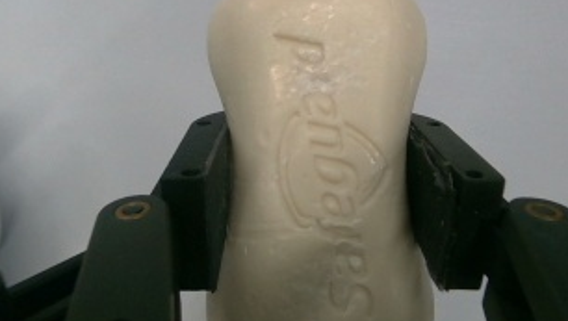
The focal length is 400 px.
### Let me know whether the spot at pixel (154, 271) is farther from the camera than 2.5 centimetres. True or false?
True.

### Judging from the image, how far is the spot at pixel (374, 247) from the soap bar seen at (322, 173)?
2.1 centimetres.

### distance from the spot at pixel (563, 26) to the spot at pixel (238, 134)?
20.2 centimetres.

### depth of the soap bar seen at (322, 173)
9.2 centimetres.

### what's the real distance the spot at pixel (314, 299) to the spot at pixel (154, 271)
4.3 centimetres.

